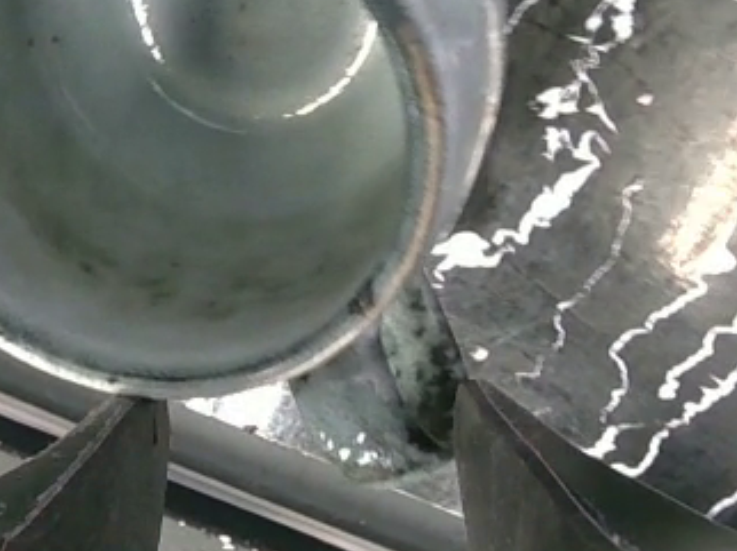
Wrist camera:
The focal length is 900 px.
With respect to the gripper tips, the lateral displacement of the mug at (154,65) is 0.033 metres to the left.
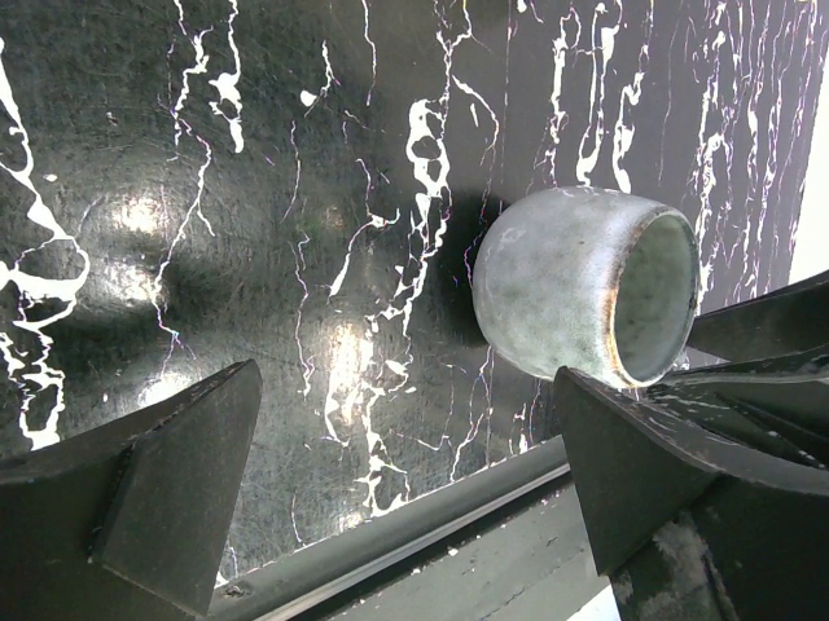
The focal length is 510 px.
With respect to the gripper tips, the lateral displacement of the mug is 0.068 metres to the right.
